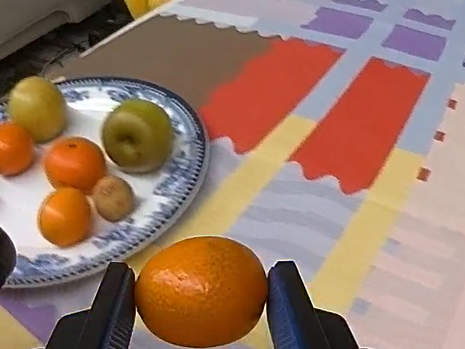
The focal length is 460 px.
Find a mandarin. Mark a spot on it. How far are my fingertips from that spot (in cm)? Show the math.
Where the fingertips would meet: at (204, 279), depth ~ 12.9 cm
Mandarin: at (202, 291), depth ~ 10.7 cm
Forward = object depth - fingertip depth = 10.7 - 12.9 = -2.2 cm
Right of the fingertips ~ -0.1 cm
Down from the fingertips ~ -0.3 cm
Straight-line distance = sqrt(forward**2 + right**2 + down**2) = sqrt((-2.2)**2 + (-0.1)**2 + (-0.3)**2) = 2.2 cm
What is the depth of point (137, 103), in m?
0.30
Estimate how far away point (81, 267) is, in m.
0.24
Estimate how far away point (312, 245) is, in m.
0.26
